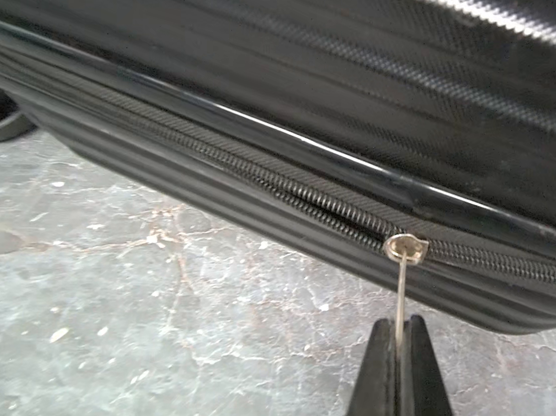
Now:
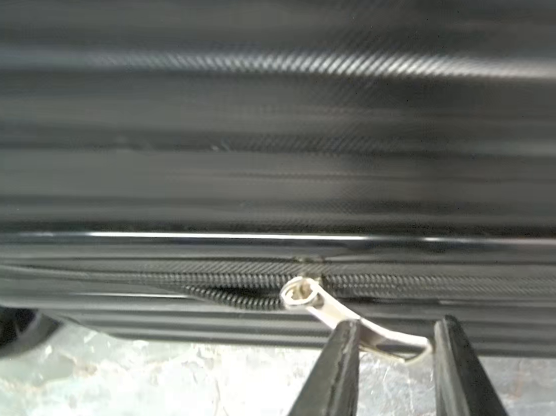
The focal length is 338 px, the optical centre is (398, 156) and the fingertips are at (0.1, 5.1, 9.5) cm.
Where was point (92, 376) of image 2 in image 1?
[45, 252]
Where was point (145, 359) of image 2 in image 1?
[102, 240]
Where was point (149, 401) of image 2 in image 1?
[108, 277]
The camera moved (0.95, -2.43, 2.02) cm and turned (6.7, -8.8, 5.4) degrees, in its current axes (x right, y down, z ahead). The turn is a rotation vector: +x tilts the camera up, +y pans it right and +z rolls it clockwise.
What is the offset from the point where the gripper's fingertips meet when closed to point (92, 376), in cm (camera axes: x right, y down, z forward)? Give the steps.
Same point in image 1: (45, 252)
Lens distortion: small, but non-square pixels can throw off triangulation
Estimated depth ~ 19.1 cm
Right of the camera ~ -17.3 cm
Down from the camera ~ 11.7 cm
From the fingertips = (right, down, depth) - fingertips = (-17.3, 11.7, 19.1) - (0.1, 5.1, 9.5) = (-17.4, 6.6, 9.6) cm
Would closing now pinch that exact spot? no
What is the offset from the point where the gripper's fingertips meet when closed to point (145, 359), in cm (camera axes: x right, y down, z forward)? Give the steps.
Same point in image 1: (102, 240)
Lens distortion: small, but non-square pixels can throw off triangulation
Estimated depth ~ 19.6 cm
Right of the camera ~ -14.7 cm
Down from the camera ~ 11.1 cm
From the fingertips = (right, down, depth) - fingertips = (-14.7, 11.1, 19.6) - (0.1, 5.1, 9.5) = (-14.8, 6.0, 10.1) cm
Would closing now pinch that exact spot? no
